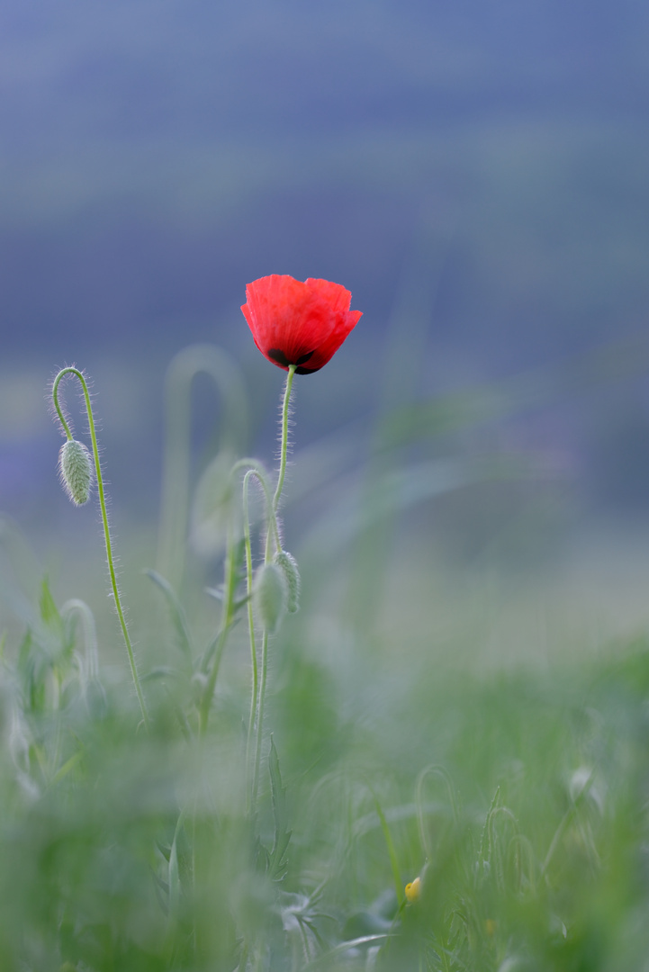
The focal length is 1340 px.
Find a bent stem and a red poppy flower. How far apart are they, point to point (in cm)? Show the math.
Bent stem: pixel (104, 519), depth ≈ 53.9 cm
Red poppy flower: pixel (298, 319), depth ≈ 54.9 cm
Gap across the image ≈ 11.3 cm
Depth gap = 54.9 - 53.9 = 1.0 cm
Straight-line distance = sqrt(gap across the image^2 + depth gap^2) = sqrt(11.3^2 + 1.0^2) = 11.3 cm
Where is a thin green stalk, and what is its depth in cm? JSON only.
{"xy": [267, 559], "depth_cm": 54.6}
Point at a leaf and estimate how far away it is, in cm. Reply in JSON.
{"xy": [278, 816], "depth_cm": 51.6}
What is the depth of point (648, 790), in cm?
57.6
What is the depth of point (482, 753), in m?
0.73
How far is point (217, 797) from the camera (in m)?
0.53
